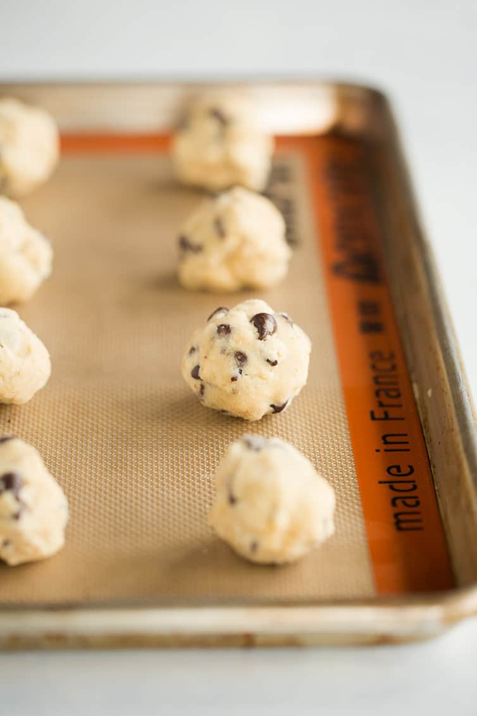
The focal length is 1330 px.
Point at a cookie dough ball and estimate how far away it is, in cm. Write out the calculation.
Pixel: (247, 360)
Edges: (182, 371), (310, 350)
Span in the image = √((310 - 182)² + (371 - 350)²) = 130 px
True span ≈ 4.0 cm
Depth = focal length · true span / span in the image = 1330 · 4.0 / 130 = 40.9 cm
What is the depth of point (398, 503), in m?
0.398
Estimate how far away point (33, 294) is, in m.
0.464
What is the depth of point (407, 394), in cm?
43.2
